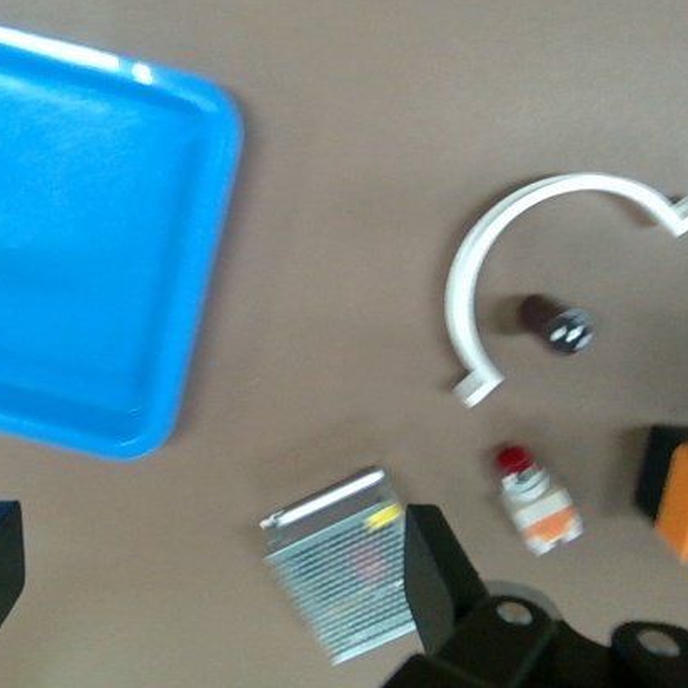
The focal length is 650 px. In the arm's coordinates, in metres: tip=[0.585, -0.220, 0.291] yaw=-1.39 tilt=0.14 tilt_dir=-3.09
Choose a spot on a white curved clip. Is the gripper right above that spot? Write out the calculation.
White curved clip: pixel (680, 216)
Going straight down, the gripper lands at: (246, 288)
Offset right in the picture ~ 0.283 m
Offset up in the picture ~ 0.048 m
Picture right, in the arm's axes = (cos(yaw), sin(yaw)) = (cos(-1.39), sin(-1.39)) = (0.180, -0.984)
Picture up, in the arm's axes = (-sin(yaw), cos(yaw)) = (0.984, 0.180)
Move = offset right * picture right + offset up * picture up = 0.283 * (0.180, -0.984) + 0.048 * (0.984, 0.180) = (0.098, -0.270) m
New position = tip + move = (0.585, -0.220) + (0.098, -0.270) = (0.683, -0.490) m
Distance to move = sqrt(0.098**2 + (-0.270)**2) = 0.287 m
Lined up (within 0.02 m)? 0.287 >= 0.02, so no
